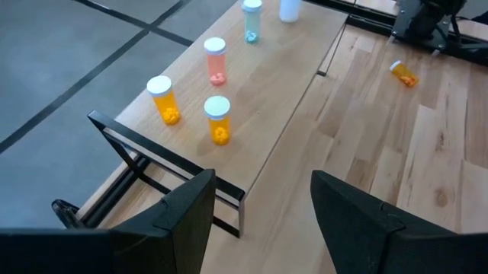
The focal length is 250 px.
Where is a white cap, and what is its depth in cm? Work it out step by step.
Location: (217, 103)
Edge pixels: (204, 108), (229, 108)
Span in pixels = 229 − 204 = 25 px
Physical span ≈ 2.5 cm
Depth = focal length × physical span / span in pixels = 250 × 2.5 / 25 = 25.0 cm
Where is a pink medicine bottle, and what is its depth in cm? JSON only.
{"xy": [214, 45], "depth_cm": 30.2}
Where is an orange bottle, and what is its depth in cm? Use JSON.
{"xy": [160, 86], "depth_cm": 26.5}
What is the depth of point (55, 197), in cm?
127.4
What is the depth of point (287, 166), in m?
0.448
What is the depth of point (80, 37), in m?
1.929
